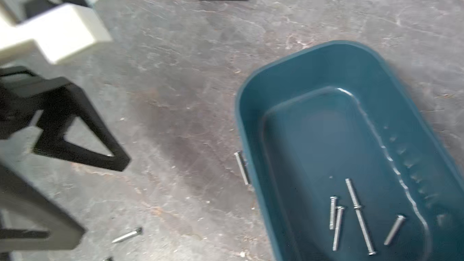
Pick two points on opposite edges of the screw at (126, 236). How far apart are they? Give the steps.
Actual size: about 3.9 cm
Endpoints: (114, 243), (142, 229)
Apparent size = sqrt((142 - 114)^2 + (243 - 229)^2) = 31 px
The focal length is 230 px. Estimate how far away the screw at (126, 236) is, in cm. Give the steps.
Distance = focal length * actual size / apparent size = 230 * 3.9 / 31 = 28.9 cm
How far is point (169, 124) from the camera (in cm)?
34.1
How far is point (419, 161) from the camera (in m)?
0.23
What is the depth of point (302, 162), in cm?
28.4
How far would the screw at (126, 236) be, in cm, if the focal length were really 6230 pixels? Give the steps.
Distance = focal length * actual size / apparent size = 6230 * 3.9 / 31 = 783.8 cm
